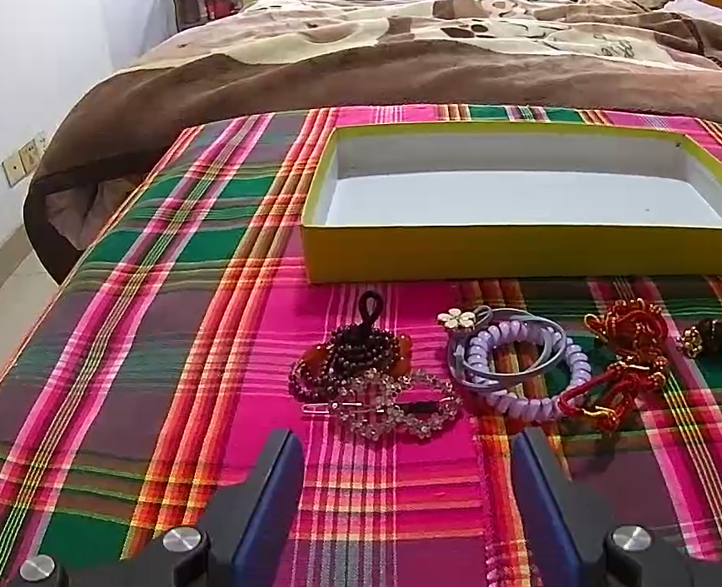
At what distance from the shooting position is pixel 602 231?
0.23 metres

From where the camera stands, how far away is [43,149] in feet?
4.91

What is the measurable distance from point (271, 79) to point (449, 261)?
661mm

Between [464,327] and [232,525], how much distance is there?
5.94 inches

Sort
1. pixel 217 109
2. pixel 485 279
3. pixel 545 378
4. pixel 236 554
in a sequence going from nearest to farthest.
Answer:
pixel 236 554 < pixel 545 378 < pixel 485 279 < pixel 217 109

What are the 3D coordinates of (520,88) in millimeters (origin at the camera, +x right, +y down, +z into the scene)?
(256, -342, 770)

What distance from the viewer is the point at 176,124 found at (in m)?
0.76

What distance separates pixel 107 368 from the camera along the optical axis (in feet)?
0.76

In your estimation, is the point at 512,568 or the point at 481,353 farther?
the point at 481,353

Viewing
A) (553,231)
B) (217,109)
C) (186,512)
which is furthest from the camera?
(217,109)

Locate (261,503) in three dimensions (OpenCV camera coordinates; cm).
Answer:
(-1.9, 3.8, 8.8)

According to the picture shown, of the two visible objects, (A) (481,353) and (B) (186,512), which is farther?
(A) (481,353)

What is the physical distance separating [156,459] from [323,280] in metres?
0.12

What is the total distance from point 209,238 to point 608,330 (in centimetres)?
23.9

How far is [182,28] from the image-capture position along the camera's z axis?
2435mm

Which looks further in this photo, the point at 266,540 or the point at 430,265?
the point at 430,265

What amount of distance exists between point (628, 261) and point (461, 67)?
2.306 ft

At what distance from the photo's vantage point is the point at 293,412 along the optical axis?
202 mm

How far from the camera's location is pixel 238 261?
11.54 inches

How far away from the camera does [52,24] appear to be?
143.3cm

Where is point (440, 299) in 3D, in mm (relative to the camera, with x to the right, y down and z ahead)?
(39, 3, 250)

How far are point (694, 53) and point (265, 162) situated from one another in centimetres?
132.0

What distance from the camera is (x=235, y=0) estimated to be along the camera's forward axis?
239.9 centimetres
